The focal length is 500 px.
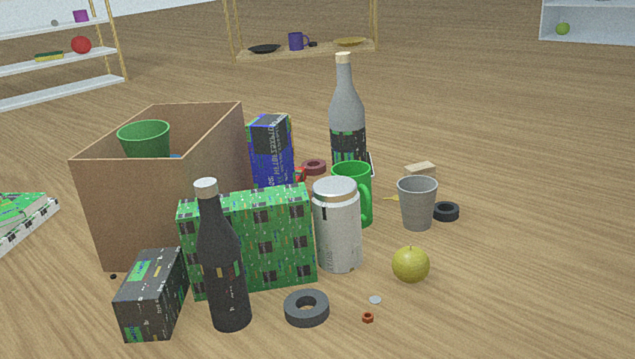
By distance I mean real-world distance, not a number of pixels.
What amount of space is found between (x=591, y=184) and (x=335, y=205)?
0.606 m

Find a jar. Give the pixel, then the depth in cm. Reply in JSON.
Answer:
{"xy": [337, 224], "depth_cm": 78.5}

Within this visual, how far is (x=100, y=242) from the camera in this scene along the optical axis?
0.870m

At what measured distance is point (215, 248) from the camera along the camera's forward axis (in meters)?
0.668

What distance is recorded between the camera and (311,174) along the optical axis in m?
1.191

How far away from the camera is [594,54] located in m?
2.021

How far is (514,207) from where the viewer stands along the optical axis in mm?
981

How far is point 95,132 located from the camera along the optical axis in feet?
5.384

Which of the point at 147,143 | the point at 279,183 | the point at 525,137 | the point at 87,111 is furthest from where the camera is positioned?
the point at 87,111

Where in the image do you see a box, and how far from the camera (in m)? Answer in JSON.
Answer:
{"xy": [261, 235], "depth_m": 0.766}

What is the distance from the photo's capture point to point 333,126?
3.363 ft

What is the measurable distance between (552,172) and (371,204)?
0.476m

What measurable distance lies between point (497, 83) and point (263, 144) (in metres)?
1.130

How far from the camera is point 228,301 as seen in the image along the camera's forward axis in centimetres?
70.4

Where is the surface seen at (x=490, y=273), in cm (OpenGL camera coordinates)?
(27.7, -15.1, -80.2)

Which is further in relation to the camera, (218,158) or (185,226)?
(218,158)

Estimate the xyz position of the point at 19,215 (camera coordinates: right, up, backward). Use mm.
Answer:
(-599, -73, -1001)

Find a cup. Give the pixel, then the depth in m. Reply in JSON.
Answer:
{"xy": [147, 145], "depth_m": 0.860}

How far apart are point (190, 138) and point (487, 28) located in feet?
7.079

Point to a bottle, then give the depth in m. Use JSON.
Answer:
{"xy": [221, 262], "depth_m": 0.676}
